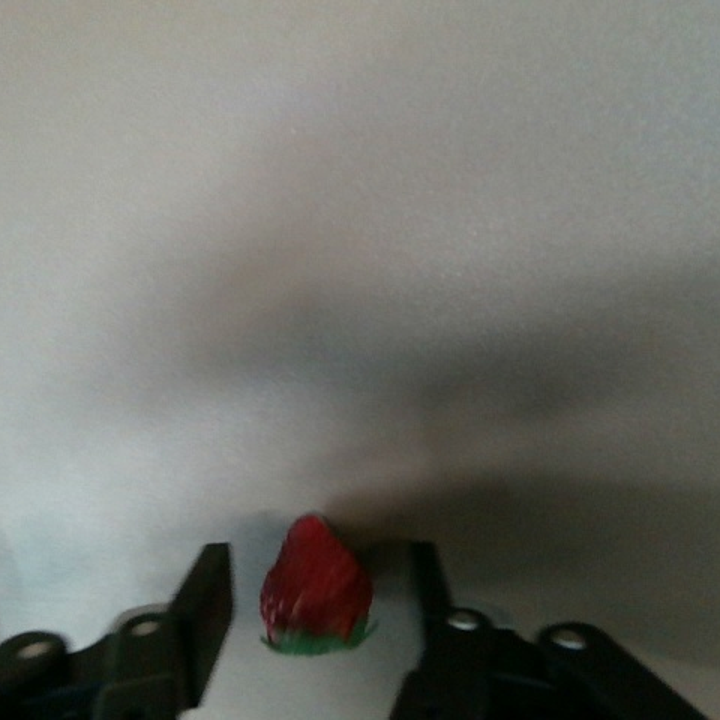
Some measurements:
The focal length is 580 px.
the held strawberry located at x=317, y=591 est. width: 3.1 cm.
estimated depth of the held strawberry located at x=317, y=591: 15.5 cm.
